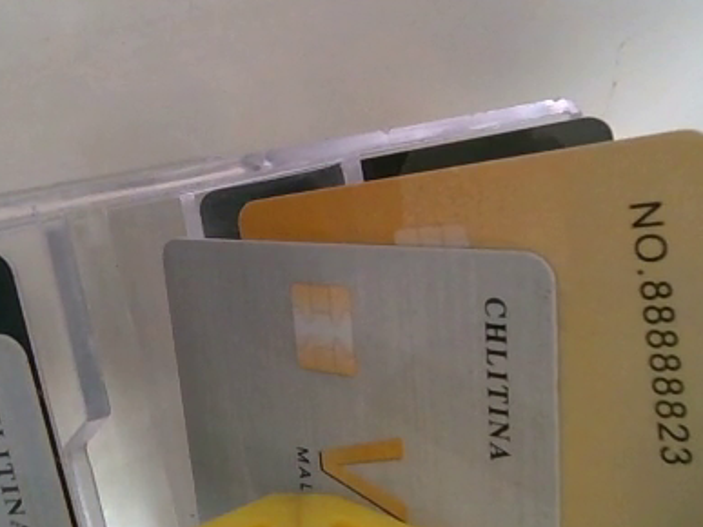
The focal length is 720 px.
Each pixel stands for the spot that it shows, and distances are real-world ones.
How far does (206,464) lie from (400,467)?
0.03m

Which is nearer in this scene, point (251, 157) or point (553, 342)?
point (553, 342)

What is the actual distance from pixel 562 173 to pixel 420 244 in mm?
16

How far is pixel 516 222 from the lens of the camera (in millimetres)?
76

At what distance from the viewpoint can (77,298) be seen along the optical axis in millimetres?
119

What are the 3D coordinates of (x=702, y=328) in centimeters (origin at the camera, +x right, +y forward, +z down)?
(3.3, 7.0, 0.6)

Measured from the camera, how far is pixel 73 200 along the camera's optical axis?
0.12 metres

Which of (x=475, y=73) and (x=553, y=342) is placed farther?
(x=475, y=73)

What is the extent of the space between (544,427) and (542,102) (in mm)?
128

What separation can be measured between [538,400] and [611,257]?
1.7 cm

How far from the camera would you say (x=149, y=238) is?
12.6 centimetres

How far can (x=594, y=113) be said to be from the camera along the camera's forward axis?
0.20 meters

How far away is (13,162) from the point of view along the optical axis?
4.44 inches

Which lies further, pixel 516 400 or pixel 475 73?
pixel 475 73

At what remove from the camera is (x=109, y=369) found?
12.3 cm

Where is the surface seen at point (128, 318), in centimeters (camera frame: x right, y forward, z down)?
(-4.0, 12.5, 1.0)

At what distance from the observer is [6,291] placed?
0.09 m

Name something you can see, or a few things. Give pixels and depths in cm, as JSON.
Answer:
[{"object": "silver card", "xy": [371, 358], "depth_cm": 8.4}, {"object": "gold card", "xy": [654, 358], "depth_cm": 7.1}]
